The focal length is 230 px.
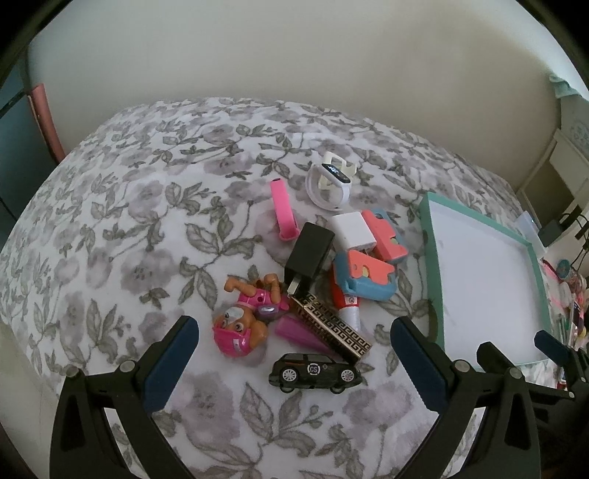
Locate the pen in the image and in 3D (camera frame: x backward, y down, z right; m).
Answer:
[345,301], at (-0.199, 0.044, 0.047)

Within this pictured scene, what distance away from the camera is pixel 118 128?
409 mm

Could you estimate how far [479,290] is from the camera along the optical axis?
22.9 cm

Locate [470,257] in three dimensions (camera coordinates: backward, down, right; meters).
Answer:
(-0.256, 0.006, 0.258)

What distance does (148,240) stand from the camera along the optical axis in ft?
0.771

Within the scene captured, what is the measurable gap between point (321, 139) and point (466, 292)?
336 millimetres

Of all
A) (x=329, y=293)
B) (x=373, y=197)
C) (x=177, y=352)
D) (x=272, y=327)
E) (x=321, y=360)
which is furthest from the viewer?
(x=373, y=197)

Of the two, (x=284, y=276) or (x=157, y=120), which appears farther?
(x=157, y=120)

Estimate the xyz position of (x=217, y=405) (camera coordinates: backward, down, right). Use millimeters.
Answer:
(-155, 130, -65)

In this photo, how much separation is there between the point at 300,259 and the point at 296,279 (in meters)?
0.018

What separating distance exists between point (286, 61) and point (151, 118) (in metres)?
0.367

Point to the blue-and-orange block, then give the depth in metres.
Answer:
(364, 278), 0.187 metres

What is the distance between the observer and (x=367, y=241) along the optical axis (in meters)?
0.226

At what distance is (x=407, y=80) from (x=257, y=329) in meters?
0.596

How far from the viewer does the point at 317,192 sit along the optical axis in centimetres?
28.4

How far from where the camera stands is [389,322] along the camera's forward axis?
20.8 centimetres

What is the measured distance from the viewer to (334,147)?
0.350 metres

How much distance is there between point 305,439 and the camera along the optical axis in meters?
0.145
